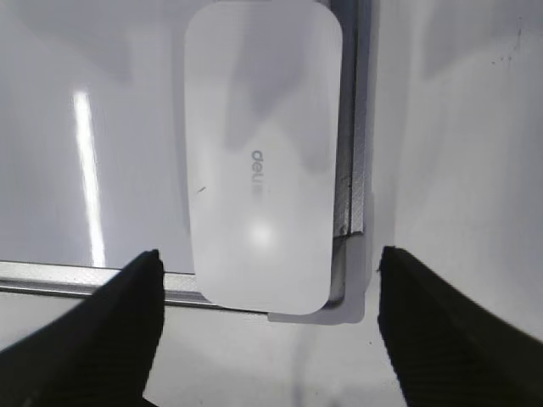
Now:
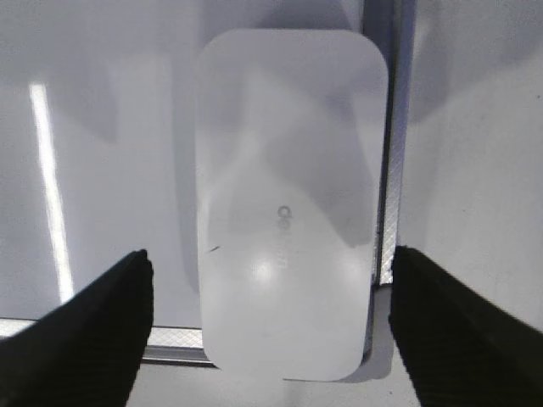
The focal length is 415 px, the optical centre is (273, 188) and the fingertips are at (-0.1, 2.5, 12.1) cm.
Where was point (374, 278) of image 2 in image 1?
[345, 227]
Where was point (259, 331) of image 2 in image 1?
[240, 265]
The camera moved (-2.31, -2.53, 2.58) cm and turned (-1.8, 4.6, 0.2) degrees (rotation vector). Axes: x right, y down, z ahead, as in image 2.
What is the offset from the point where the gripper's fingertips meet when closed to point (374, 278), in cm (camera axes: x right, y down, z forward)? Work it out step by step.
Same point in image 1: (345, 227)
Lens distortion: small
Without the rotation = (345, 227) rotated by (1.8, -4.6, -0.2) degrees = (311, 213)
Shift in y = 213 - 278 = -65 px
Pixels from centre = 213 - 188 = 25 px
Depth = (focal length * move down - pixels from centre * move ahead) / shift = (415 * (-2.53) - 25 * 2.58) / (-65) = (-1049.95 - 64.5) / (-65) = -1114.45 / (-65) = 17.1 cm
Right of the camera = (x - centre x) * depth / focal length = (374 - 273) * 17.1 / 415 = 4.2 cm
Down from the camera = (y - centre y) * depth / focal length = (278 - 188) * 17.1 / 415 = 3.7 cm
Offset = (right, down, depth) - fingertips = (4.2, 3.7, 17.1) - (-0.1, 2.5, 12.1) = (4.3, 1.2, 5.0) cm
Would the fingertips close on that exact spot? no
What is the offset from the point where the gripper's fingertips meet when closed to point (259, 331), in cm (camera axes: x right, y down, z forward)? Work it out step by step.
Same point in image 1: (240, 265)
Lens distortion: small
Without the rotation = (240, 265) rotated by (1.8, -4.6, -0.2) degrees = (207, 252)
Shift in y = 252 - 331 = -79 px
Pixels from centre = 252 - 188 = 64 px
Depth = (focal length * move down - pixels from centre * move ahead) / shift = (415 * (-2.53) - 64 * 2.58) / (-79) = (-1049.95 - 165.12) / (-79) = -1215.07 / (-79) = 15.4 cm
Right of the camera = (x - centre x) * depth / focal length = (259 - 273) * 15.4 / 415 = -0.5 cm
Down from the camera = (y - centre y) * depth / focal length = (331 - 188) * 15.4 / 415 = 5.3 cm
Offset = (right, down, depth) - fingertips = (-0.5, 5.3, 15.4) - (-0.1, 2.5, 12.1) = (-0.4, 2.8, 3.3) cm
Would the fingertips close on that exact spot? no
